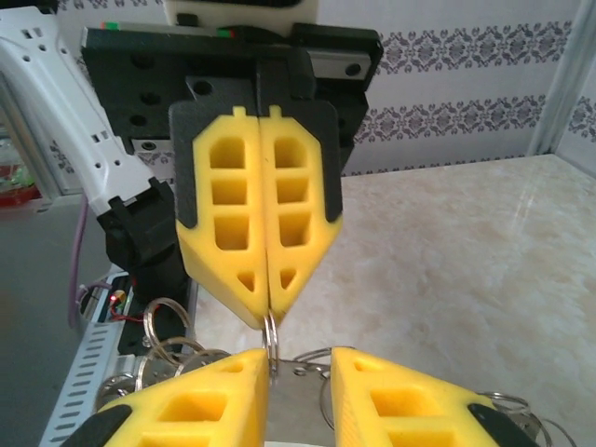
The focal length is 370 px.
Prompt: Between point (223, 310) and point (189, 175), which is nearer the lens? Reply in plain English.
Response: From the camera's viewpoint, the closer of point (189, 175) and point (223, 310) is point (189, 175).

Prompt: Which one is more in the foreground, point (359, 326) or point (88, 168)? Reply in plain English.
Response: Between point (88, 168) and point (359, 326), the nearer to the camera turns out to be point (88, 168).

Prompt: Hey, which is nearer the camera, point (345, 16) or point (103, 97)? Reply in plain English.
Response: Of point (345, 16) and point (103, 97), the camera is closer to point (103, 97).

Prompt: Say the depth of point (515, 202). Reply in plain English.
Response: As far as I can tell, point (515, 202) is 61.1 centimeters from the camera.

